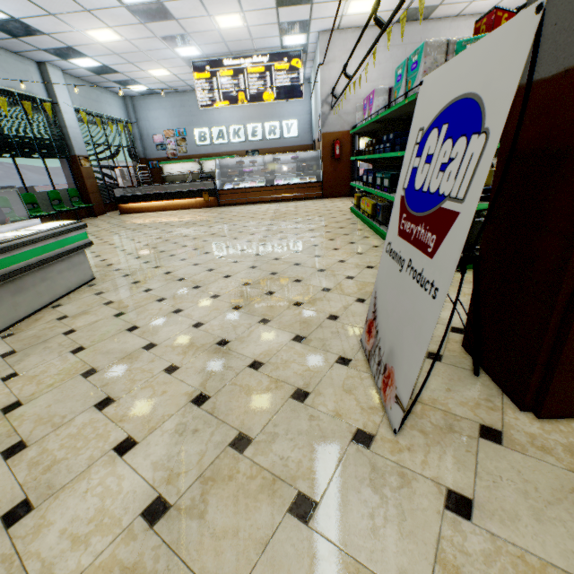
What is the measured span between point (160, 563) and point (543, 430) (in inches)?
71.0

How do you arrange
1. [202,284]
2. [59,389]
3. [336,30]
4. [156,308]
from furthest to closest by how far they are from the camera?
[336,30] > [202,284] > [156,308] > [59,389]

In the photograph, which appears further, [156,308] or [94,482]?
[156,308]

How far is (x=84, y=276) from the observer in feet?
13.0

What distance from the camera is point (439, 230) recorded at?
1232 millimetres

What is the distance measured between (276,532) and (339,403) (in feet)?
2.36

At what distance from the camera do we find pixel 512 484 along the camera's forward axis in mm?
1205

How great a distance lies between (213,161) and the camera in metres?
15.3

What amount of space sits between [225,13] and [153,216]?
241 inches

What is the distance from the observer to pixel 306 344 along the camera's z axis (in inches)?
88.5

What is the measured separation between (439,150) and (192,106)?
16.5 meters

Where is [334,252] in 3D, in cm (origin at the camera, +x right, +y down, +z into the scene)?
(73, -53, 445)

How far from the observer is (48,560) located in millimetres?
1090

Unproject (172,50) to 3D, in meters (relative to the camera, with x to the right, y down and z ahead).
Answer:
(-3.73, -7.71, 9.37)

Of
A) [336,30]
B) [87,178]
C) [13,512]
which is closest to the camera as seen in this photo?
[13,512]

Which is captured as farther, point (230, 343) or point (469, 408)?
point (230, 343)

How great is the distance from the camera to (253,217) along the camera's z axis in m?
8.16

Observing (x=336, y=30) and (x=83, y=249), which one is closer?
(x=83, y=249)

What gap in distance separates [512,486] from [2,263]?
13.8 feet

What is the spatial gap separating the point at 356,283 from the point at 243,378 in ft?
6.00

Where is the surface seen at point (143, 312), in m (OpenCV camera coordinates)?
(-1.51, 0.27, 3.01)

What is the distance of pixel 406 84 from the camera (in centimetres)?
369

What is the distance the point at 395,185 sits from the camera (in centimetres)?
459
